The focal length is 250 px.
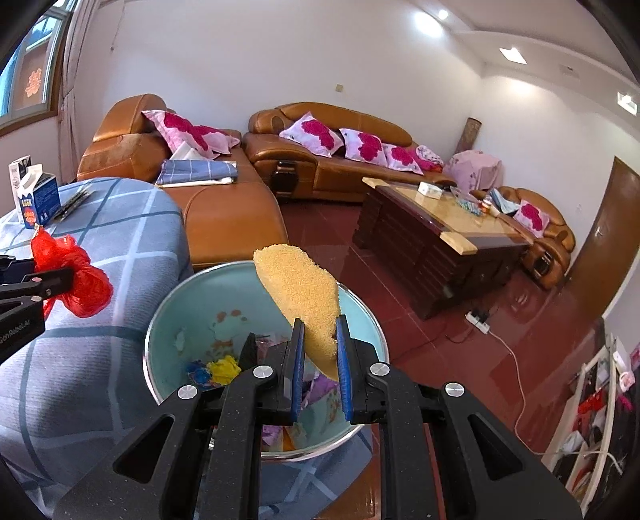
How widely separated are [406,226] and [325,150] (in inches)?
45.76

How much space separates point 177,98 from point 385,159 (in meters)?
2.19

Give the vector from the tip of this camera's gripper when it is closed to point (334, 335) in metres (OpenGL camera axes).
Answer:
(0.007, 0.003, 0.020)

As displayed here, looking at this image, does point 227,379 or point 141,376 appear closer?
point 141,376

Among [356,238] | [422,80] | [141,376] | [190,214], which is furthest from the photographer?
[422,80]

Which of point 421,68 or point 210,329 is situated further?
point 421,68

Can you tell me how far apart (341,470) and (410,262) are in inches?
42.42

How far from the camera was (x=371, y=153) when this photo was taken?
2.19 meters

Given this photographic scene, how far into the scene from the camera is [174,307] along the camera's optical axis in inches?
8.56

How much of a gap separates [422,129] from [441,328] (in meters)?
3.16

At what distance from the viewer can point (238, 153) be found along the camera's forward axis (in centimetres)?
169.6

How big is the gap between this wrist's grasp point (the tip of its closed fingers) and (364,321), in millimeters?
134

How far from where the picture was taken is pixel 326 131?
2.03m

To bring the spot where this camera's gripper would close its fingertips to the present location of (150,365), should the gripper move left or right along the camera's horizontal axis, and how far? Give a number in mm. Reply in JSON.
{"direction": "left", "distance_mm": 133}

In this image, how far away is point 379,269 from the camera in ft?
4.74

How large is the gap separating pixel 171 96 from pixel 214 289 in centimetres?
252.9

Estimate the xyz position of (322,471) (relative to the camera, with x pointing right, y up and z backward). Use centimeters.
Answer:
(0.8, -29.8, -26.0)

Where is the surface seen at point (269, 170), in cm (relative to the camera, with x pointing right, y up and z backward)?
(-34.5, 66.7, -168.4)

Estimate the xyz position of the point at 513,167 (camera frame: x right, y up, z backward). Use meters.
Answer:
(3.033, 1.472, -2.701)

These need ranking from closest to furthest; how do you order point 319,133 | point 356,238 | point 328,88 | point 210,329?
point 210,329 < point 356,238 < point 319,133 < point 328,88

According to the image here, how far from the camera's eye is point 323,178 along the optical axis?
1864 millimetres

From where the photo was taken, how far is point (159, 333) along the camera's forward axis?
18.8 centimetres

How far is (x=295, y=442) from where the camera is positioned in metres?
0.27

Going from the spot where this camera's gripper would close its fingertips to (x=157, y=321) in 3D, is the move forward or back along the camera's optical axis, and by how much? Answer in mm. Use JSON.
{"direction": "forward", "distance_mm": 59}

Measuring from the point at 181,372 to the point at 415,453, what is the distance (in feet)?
0.87

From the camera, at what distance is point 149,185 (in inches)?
14.92

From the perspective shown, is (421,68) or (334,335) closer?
(334,335)
